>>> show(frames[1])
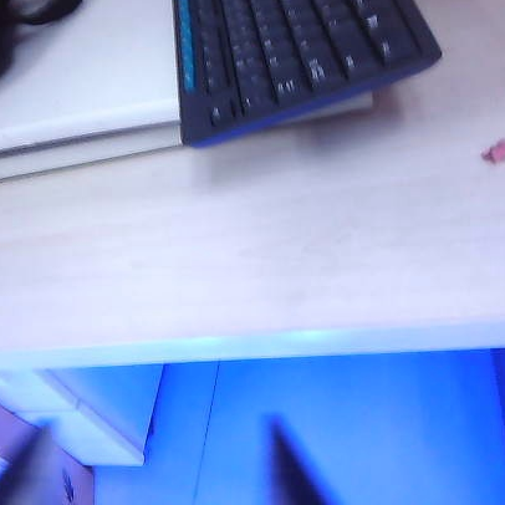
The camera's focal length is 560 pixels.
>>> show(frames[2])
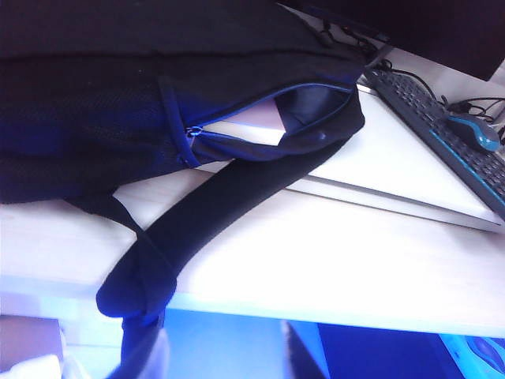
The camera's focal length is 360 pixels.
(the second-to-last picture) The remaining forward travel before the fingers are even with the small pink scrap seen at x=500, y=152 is 232 mm.
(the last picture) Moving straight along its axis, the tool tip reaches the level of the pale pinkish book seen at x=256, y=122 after 277 mm.
